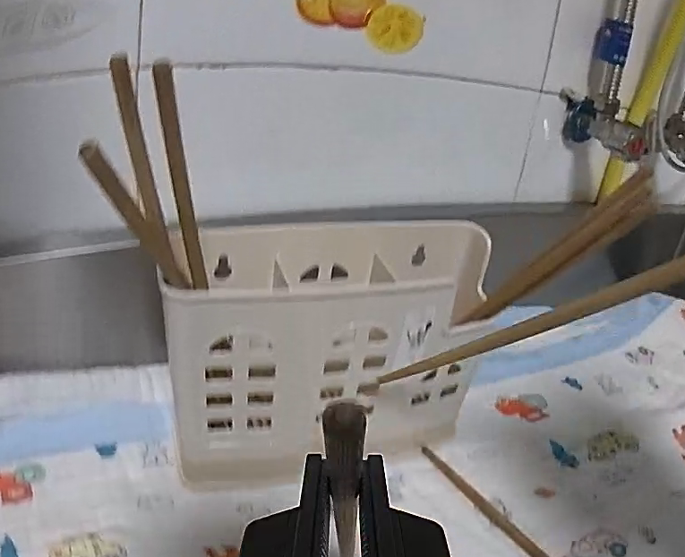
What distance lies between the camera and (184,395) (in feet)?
0.911

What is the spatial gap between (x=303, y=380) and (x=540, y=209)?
318mm

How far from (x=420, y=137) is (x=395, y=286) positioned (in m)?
0.194

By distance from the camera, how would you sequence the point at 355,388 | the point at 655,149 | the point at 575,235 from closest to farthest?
the point at 575,235 → the point at 355,388 → the point at 655,149

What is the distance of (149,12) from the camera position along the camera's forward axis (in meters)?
0.296

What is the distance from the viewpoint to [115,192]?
0.624 ft

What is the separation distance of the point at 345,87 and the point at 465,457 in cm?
27.4

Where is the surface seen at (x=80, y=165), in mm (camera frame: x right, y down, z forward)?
(-169, -76, 325)

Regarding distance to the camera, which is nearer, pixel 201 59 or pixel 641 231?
pixel 201 59

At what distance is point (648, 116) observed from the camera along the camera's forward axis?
0.502 metres

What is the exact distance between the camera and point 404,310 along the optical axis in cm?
28.4

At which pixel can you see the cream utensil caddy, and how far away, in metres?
(314,352), 0.280 metres

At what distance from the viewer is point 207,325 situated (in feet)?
0.837

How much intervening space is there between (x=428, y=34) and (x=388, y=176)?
117 mm

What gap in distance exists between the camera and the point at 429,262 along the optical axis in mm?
354

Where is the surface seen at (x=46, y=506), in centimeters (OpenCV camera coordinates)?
(-18.0, 13.3, 27.7)

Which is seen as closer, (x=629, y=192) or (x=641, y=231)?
(x=629, y=192)

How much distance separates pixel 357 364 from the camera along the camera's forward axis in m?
0.294
